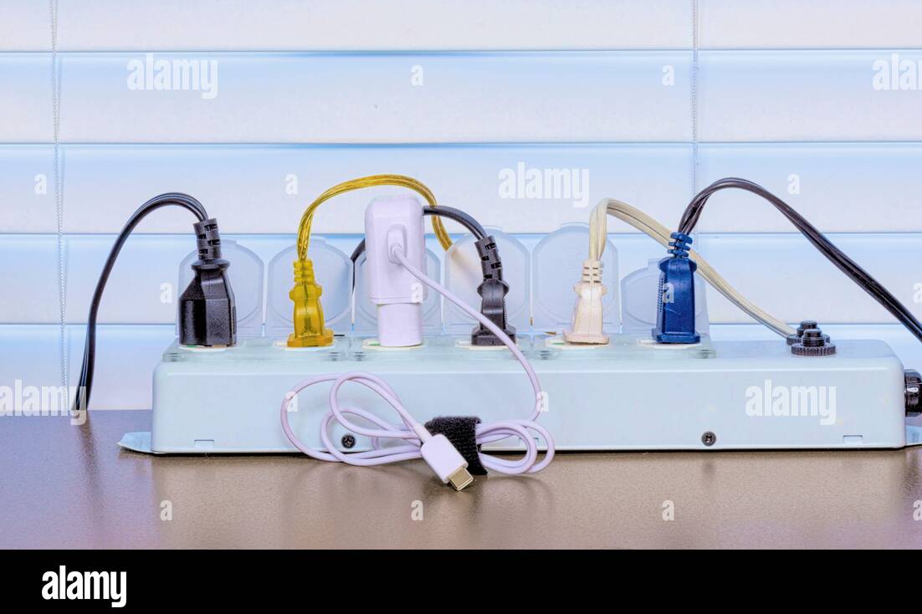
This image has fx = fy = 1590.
> Give the depth of the power strip housing at [569, 385] relative to the camera.
(1) 3.073 meters (2) 1.050 meters (3) 1.797 meters (4) 0.614 meters
(4) 0.614 meters
> Estimate the distance from the camera to the black power cable at [830, 255].
(1) 0.370 meters (2) 0.711 meters (3) 1.367 meters
(2) 0.711 meters
> How much distance lies between the white plug adapter at [392, 273] and the yellow power cable at [304, 265], point to point?
(1) 0.044 meters (2) 0.088 meters
(1) 0.044 meters
> What's the camera's distance to the coiled white cable at [410, 423]?
(1) 1.091 meters (2) 3.806 meters (3) 0.584 meters (4) 2.037 meters
(3) 0.584 meters
> Find the depth of the surface at [200, 422].
(1) 1.261 meters (2) 2.585 meters (3) 5.301 meters (4) 0.615 meters
(4) 0.615 meters
> Is the distance from the camera to the surface at [410, 37] smaller than the distance from the camera to the white plug adapter at [392, 273]?
(1) Yes (2) No
(2) No
> Which of the surface at [156, 52] and the surface at [537, 394] is at the greater distance from the camera?
(1) the surface at [537, 394] (2) the surface at [156, 52]
(2) the surface at [156, 52]
> So how far away from us is the black plug at [207, 294] in this picture?
(1) 1.284 meters (2) 0.650 meters
(2) 0.650 meters
